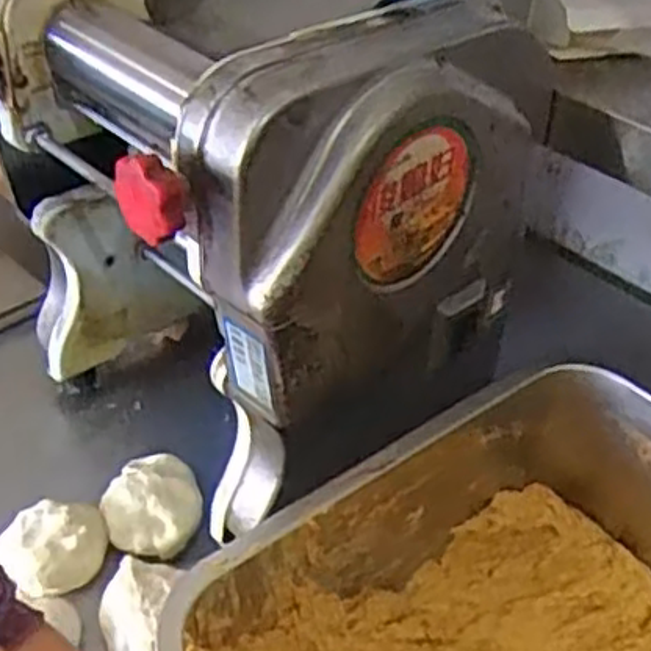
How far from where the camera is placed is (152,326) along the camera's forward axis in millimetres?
793

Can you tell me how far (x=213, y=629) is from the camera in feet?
1.570

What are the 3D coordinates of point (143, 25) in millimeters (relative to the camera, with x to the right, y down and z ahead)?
(-112, -185, 555)

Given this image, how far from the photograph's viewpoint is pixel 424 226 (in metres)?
0.530

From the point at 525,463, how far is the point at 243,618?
248mm

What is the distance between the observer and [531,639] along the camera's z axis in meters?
0.588

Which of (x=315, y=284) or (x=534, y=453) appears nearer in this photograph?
(x=315, y=284)

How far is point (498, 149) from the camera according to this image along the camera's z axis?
22.21 inches

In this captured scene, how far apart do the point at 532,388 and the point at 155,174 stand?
29.1 centimetres

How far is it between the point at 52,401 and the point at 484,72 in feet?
1.439

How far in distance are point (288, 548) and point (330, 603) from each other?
2.66 inches

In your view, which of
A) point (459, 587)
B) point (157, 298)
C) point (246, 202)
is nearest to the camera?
point (246, 202)

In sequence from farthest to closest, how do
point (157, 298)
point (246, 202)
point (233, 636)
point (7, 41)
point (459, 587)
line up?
point (157, 298) > point (459, 587) > point (7, 41) > point (233, 636) > point (246, 202)

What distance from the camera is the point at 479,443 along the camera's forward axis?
0.585 m

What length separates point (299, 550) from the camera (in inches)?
19.75

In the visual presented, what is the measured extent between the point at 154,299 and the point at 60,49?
10.14 inches

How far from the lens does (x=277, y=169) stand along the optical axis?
0.442m

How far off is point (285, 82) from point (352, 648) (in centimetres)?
31.7

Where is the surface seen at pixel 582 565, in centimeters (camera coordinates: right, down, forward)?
(17.1, 15.9, 62.7)

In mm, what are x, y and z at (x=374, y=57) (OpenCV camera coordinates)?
(25, -139, 468)

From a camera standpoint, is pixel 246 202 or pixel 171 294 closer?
pixel 246 202

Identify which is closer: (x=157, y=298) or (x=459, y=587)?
(x=459, y=587)

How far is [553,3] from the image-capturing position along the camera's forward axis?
0.659 m
